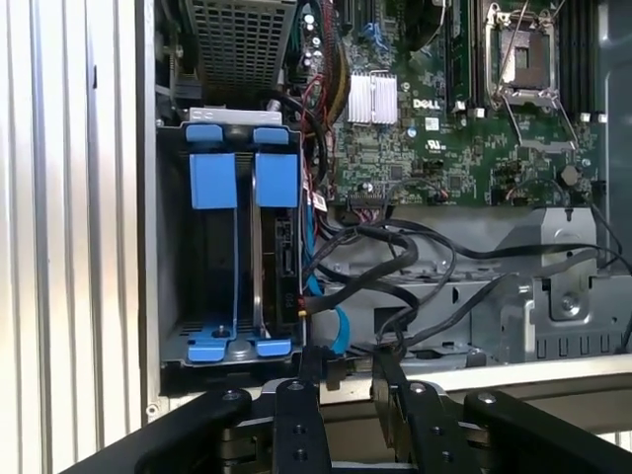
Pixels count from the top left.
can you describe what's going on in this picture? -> an open dell computer case is seen from above, with a green circuit board at the top right and a black drive bay with blue tabs on the left. black, blue and red cables run through the middle of the case. a black gripper reaches in from the bottom, and a ridged pale metal surface is on the left.
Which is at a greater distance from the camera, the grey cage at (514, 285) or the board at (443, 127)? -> The board, it's more distant.
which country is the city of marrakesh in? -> morocco
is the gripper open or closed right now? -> the gripper is open, with a gap between its fingers.
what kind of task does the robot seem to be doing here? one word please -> disassembly
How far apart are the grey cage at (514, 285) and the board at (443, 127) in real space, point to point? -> Approximately 19 centimetres.
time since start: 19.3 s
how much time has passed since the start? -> 19.3 seconds
